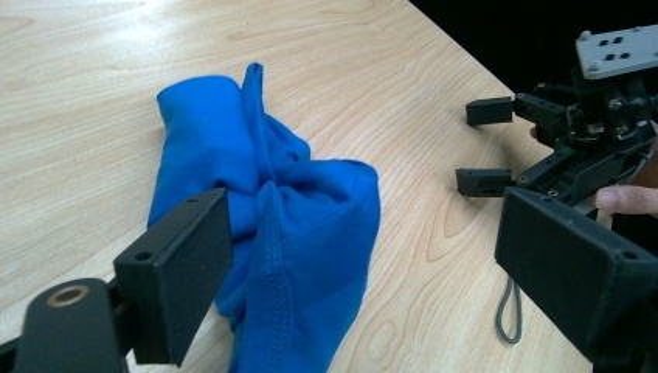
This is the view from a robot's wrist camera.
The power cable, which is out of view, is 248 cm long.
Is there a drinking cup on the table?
No, there is no drinking cup on the table.
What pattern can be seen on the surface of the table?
Light wood grain
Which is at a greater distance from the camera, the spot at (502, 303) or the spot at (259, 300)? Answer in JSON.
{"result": "spot at (502, 303)"}
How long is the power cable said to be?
248 cm
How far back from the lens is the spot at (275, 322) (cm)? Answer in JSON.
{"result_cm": 11.8}
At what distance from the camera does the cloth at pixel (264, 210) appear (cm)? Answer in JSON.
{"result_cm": 12.8}
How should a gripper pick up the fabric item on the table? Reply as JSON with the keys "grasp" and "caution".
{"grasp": "close the jaws around a raised fold and lift slowly", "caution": "the fabric is soft and may unfold or slip as it is lifted"}
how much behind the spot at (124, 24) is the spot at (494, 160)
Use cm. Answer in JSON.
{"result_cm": 9.3}
